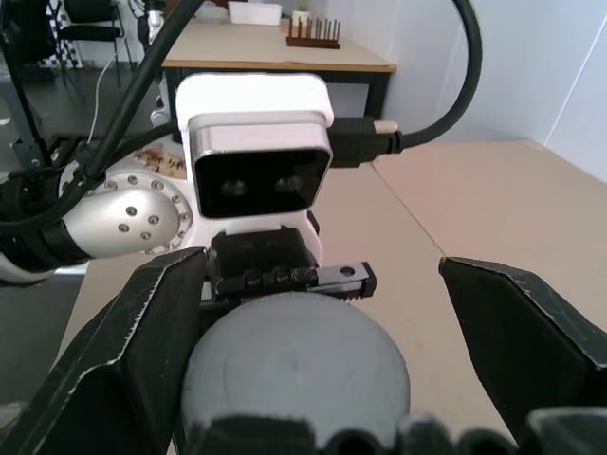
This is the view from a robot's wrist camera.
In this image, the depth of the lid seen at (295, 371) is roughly 7.6cm.
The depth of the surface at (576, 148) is 70.8cm.
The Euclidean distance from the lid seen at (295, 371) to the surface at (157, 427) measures 2.7cm.
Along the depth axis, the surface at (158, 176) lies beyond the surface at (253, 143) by 9.3cm.
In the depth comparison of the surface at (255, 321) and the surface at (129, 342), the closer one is the surface at (129, 342).
